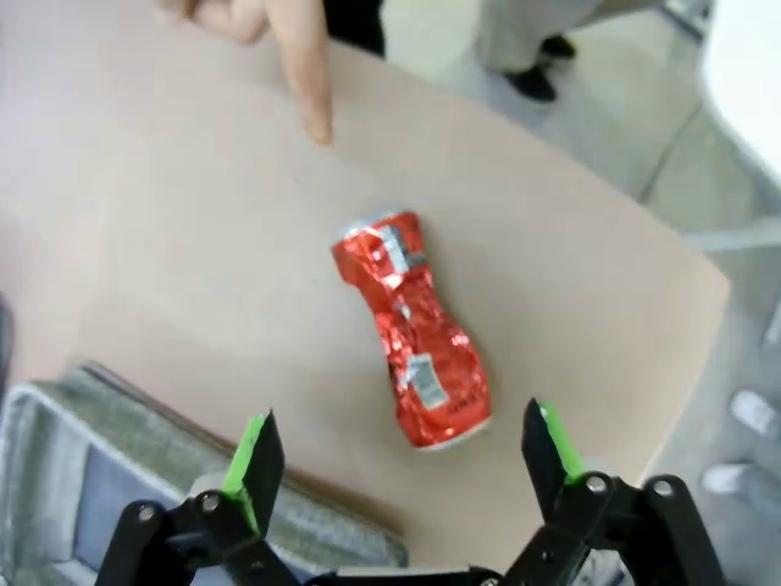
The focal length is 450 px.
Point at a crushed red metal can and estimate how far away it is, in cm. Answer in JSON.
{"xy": [414, 346], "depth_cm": 22.2}
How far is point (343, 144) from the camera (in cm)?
26.3
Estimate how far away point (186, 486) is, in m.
0.207
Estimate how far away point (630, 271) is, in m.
0.261
